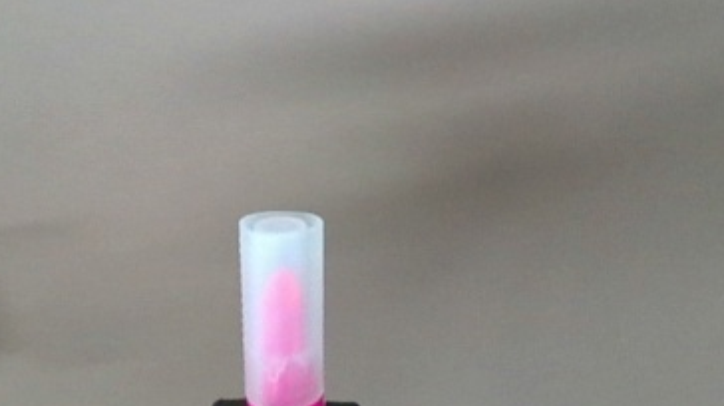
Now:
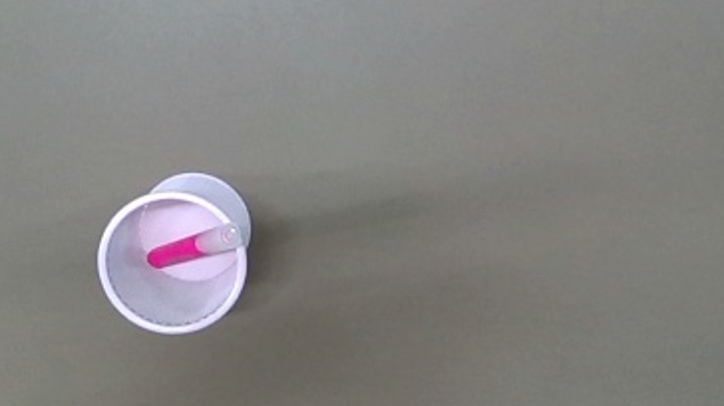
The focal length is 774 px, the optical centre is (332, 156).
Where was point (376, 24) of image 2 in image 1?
[75, 36]
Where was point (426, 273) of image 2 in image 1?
[184, 349]
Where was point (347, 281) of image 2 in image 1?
[86, 356]
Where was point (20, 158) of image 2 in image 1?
out of view
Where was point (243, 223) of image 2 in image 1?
out of view
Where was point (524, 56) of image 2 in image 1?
[285, 75]
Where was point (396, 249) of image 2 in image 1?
[142, 321]
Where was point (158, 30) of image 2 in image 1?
out of view
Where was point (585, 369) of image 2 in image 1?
out of view
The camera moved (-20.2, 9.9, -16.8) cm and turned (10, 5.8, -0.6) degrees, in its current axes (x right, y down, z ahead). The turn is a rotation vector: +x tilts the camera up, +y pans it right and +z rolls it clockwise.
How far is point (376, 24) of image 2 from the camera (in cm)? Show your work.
In image 1: (75, 36)
Lens distortion: small
Corrected for the turn = (75, 36) rotated by (-10, -5.8, 0.6) degrees = (-11, 167)
Disparity in x = -11 - 376 = -387 px
Pixels from centre = -11 - 332 = -343 px
Depth = (focal length · move right - pixels from centre · move ahead) / disparity = (774 · (-20.2) - (-343) · (-16.8)) / (-387) = (-15634.8 - 5762.4) / (-387) = -21397.2 / (-387) = 55.3 cm
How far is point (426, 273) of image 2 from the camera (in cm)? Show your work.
In image 1: (184, 349)
Lens distortion: small
Corrected for the turn = (184, 349) rotated by (-10, -5.8, 0.6) degrees = (86, 506)
Disparity in x = 86 - 426 = -340 px
Pixels from centre = 86 - 332 = -246 px
Depth = (focal length · move right - pixels from centre · move ahead) / disparity = (774 · (-20.2) - (-246) · (-16.8)) / (-340) = (-15634.8 - 4132.8) / (-340) = -19767.6 / (-340) = 58.1 cm
